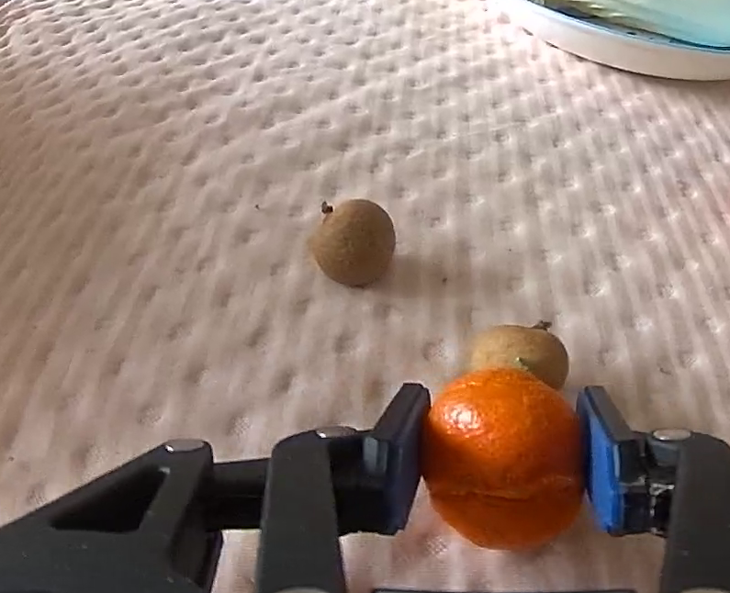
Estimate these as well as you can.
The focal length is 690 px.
Of the spot at pixel column 701, row 420 and the spot at pixel column 276, row 159, the more distant from the viewpoint is the spot at pixel column 276, row 159.
The scene depth at the spot at pixel column 24, row 542 is 2.9 in.
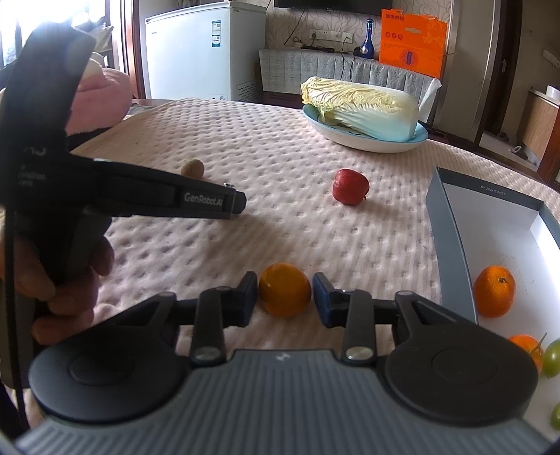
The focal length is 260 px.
Of the spot at pixel column 291, row 291 and the spot at pixel column 317, row 146, the more distant from the viewpoint is the spot at pixel column 317, row 146.
The scene depth at the spot at pixel column 403, row 147 is 12.2 in.
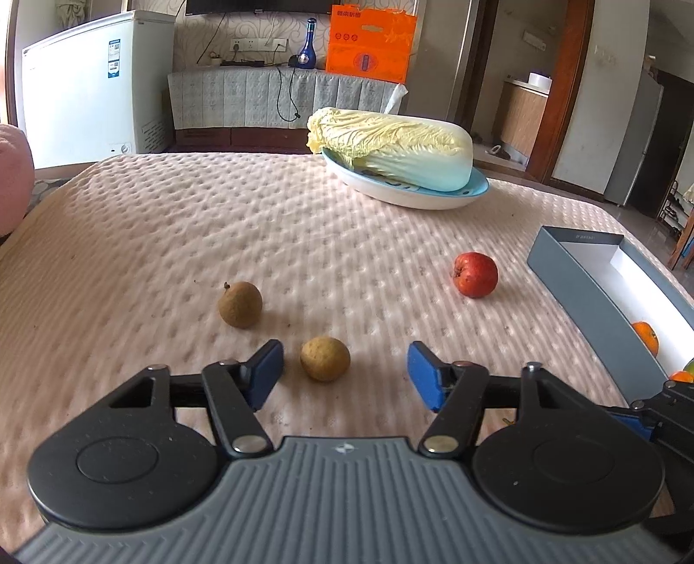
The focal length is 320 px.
Of the spot at pixel column 381, row 69 and the spot at pixel column 491, row 423, the more distant from the viewpoint is the spot at pixel column 381, row 69.
The scene depth at the spot at pixel column 584, row 280 is 8.2 in.
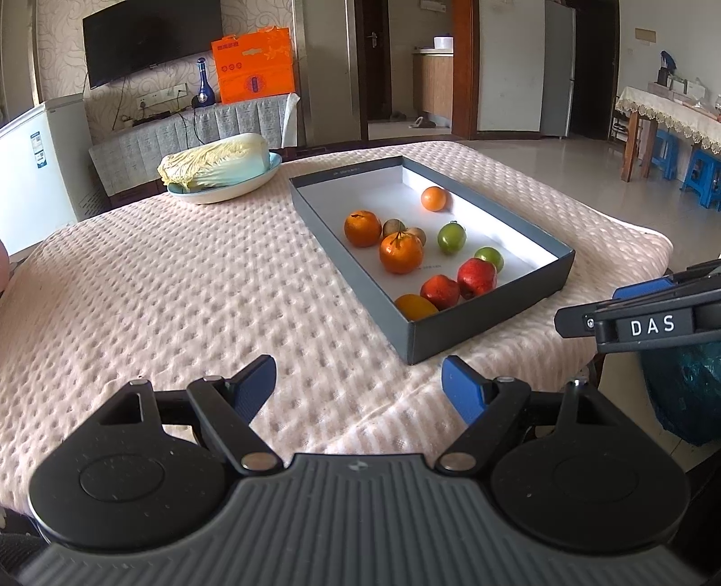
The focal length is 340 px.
Of the spot at pixel column 517, row 20 and the spot at pixel column 542, row 77, the more distant from the viewpoint is the spot at pixel column 542, row 77.
The scene depth at the spot at pixel column 563, row 166 is 85.8 in.
